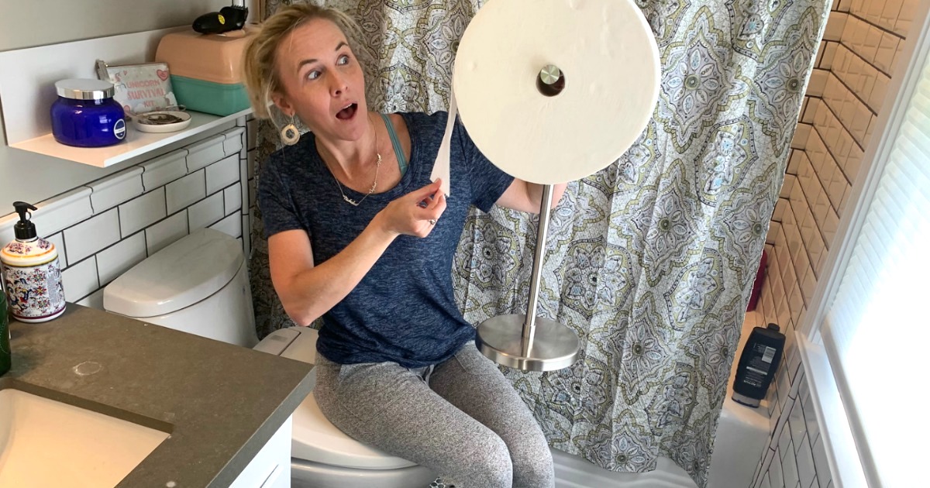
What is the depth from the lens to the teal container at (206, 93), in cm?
135.1
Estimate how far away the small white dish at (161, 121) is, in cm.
124.2
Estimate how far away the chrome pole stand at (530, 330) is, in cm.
92.9
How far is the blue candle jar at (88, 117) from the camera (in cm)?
107.7
